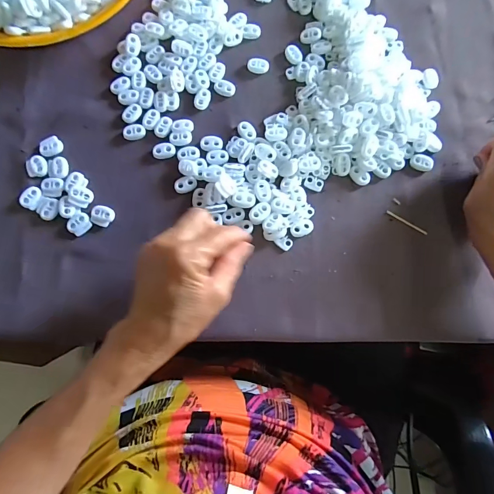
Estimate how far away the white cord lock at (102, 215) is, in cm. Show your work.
Edge pixels: (90, 216), (115, 216)
Real span: about 2.4 cm
Span in pixels = 115 - 90 = 25 px
Focal length: about 360 px
Depth = focal length * real span / span in pixels = 360 * 2.4 / 25 = 34.6 cm
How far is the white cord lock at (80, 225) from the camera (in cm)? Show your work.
Edge pixels: (70, 233), (88, 215)
Real span: about 2.4 cm
Span in pixels = sqrt((88 - 70)^2 + (233 - 215)^2) = 25 px
Depth = focal length * real span / span in pixels = 360 * 2.4 / 25 = 34.6 cm
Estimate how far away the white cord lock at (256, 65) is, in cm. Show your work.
Edge pixels: (246, 66), (269, 66)
Real span: about 2.4 cm
Span in pixels = 269 - 246 = 23 px
Depth = focal length * real span / span in pixels = 360 * 2.4 / 23 = 37.6 cm
